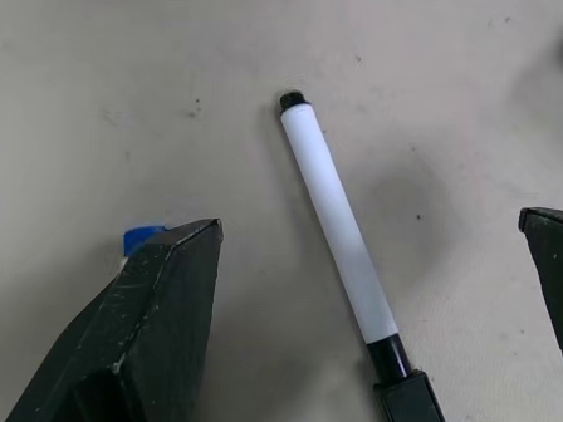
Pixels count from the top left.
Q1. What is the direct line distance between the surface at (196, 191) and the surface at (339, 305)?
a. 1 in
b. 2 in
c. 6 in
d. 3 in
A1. b. 2 in

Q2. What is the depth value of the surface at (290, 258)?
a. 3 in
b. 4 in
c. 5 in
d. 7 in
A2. c. 5 in

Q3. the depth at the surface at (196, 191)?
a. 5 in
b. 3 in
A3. a. 5 in

